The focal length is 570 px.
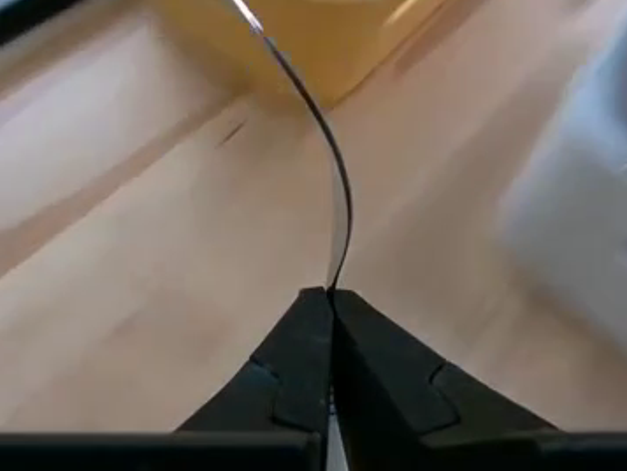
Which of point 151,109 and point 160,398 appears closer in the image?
point 160,398

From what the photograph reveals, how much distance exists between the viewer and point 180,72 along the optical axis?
253 mm

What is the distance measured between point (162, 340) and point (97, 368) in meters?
0.023

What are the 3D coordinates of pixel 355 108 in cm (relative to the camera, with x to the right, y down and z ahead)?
(1.9, -5.8, 26.0)

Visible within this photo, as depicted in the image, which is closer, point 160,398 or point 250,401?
point 250,401

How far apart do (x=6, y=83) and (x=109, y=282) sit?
106mm

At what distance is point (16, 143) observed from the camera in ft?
0.729

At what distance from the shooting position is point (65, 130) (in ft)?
0.750

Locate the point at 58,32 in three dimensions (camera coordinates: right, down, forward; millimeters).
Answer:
(-118, -94, 252)

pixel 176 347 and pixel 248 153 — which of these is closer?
pixel 176 347

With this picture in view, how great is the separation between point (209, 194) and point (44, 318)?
7.7 cm

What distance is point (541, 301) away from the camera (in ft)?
0.751

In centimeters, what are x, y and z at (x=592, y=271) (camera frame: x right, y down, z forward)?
(9.7, 1.2, 20.5)

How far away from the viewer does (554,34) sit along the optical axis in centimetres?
30.7

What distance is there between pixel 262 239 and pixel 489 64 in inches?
6.07

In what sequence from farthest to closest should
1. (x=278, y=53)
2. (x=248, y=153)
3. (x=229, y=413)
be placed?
(x=248, y=153), (x=278, y=53), (x=229, y=413)

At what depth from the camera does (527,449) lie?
0.134 ft

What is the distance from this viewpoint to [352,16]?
0.208 metres

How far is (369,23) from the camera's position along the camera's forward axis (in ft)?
0.710

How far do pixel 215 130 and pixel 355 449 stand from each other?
0.593 ft

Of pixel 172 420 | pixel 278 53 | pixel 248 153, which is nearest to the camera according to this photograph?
pixel 172 420

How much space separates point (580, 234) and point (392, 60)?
130 millimetres

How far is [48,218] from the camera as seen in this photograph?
0.689 ft
